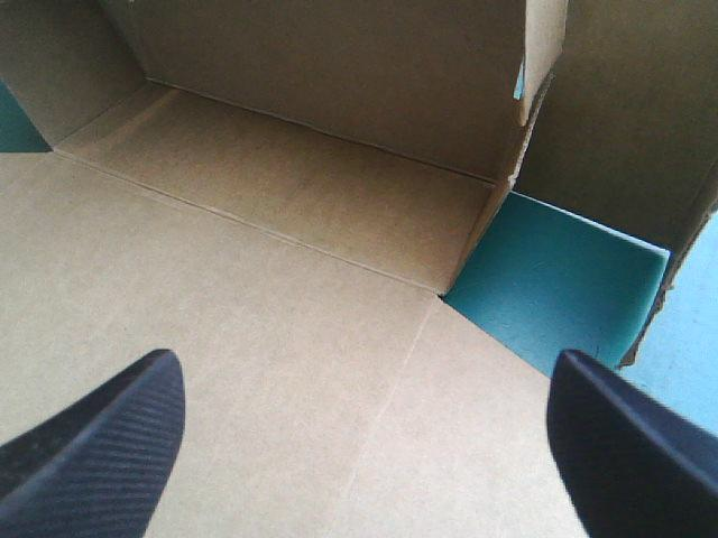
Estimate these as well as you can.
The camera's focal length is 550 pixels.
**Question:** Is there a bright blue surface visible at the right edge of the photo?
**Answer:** Yes, a bright blue surface shows at the right edge.

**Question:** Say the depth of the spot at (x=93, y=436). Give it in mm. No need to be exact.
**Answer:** 85

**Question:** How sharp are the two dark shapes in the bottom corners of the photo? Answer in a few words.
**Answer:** Blurry and out of focus.

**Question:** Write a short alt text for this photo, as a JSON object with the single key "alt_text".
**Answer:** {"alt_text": "Close view of plain brown cardboard panels with teal and blue surfaces beside them, and two dark gripper fingers in the bottom corners."}

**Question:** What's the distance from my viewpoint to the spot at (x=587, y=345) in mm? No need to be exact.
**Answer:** 277

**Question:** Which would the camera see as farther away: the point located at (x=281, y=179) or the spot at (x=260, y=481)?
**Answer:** point located at (x=281, y=179)

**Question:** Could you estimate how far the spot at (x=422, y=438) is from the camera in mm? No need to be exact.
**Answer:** 247

